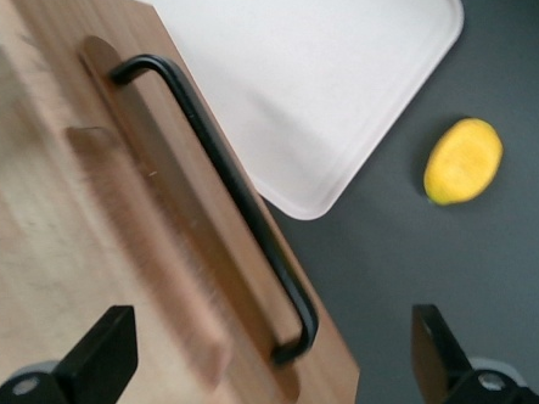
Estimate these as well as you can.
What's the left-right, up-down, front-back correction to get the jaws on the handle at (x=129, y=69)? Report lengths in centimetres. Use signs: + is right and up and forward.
[-7.0, +8.3, +7.5]
